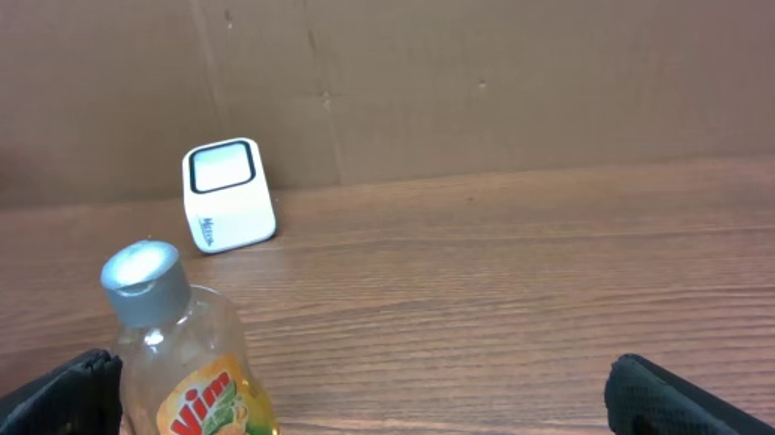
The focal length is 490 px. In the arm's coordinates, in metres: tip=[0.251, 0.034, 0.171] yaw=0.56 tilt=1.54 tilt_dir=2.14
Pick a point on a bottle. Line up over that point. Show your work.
Bottle: at (198, 413)
Going straight down, the gripper lands: below the image
Gap right in the image ≈ -0.094 m
Gap up in the image ≈ 0.080 m
Image right, in the arm's axes = (cos(yaw), sin(yaw)) = (cos(0.56), sin(0.56)) = (0.847, 0.531)
Image up, in the arm's axes = (-sin(yaw), cos(yaw)) = (-0.531, 0.847)
Move = gap right × image right + gap up × image up = -0.094 × (0.847, 0.531) + 0.080 × (-0.531, 0.847) = (-0.122, 0.018) m
Target = tip + move = (0.251, 0.034) + (-0.122, 0.018) = (0.129, 0.052) m
Distance to move = √((-0.122)² + 0.018²) = 0.123 m
Lined up before the move (within 0.02 m)? 0.123 ≥ 0.02, so no
